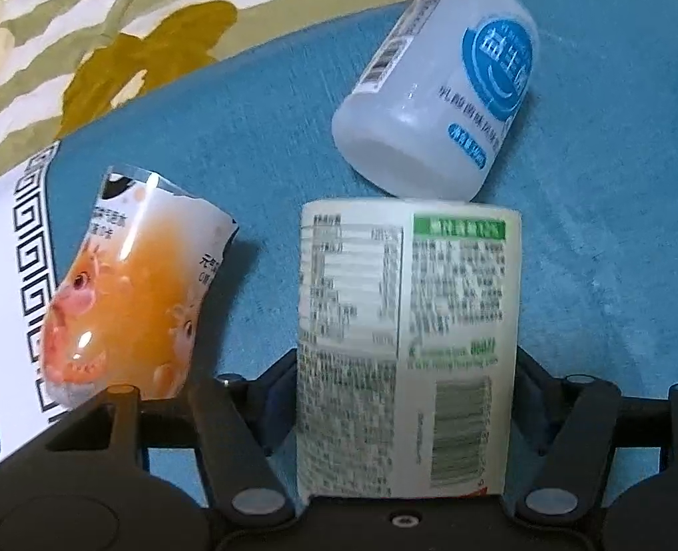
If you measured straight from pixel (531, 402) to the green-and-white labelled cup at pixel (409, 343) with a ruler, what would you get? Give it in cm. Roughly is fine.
3 centimeters
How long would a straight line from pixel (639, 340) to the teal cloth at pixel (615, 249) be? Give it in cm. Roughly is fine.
4 centimeters
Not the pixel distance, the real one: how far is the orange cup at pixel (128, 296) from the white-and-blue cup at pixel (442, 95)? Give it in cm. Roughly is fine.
12 centimeters
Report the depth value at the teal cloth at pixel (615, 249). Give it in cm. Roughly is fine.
18 centimeters
